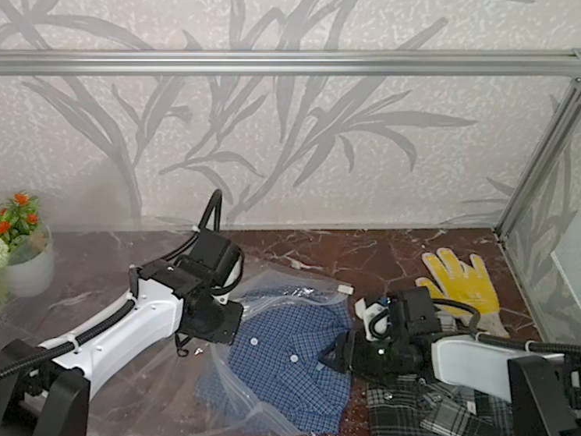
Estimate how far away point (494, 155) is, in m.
1.134
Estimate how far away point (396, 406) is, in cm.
93.7
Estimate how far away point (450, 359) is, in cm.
70.4
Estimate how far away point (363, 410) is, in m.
0.959
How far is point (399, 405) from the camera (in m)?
0.936
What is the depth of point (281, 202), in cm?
121.9
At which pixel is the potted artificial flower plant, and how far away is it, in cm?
(16, 256), 100.7 cm
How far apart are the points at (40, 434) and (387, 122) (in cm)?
86.1
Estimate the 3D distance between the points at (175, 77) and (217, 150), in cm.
17.5
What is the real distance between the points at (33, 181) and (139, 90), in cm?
31.2
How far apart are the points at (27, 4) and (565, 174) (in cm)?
100.0
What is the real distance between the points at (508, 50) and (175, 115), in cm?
58.0
